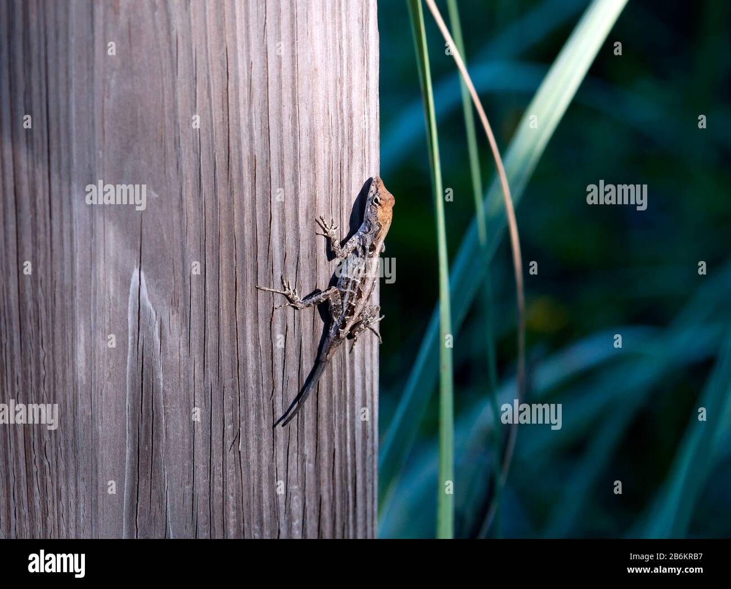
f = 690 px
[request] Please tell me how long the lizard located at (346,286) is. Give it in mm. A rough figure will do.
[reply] about 110 mm
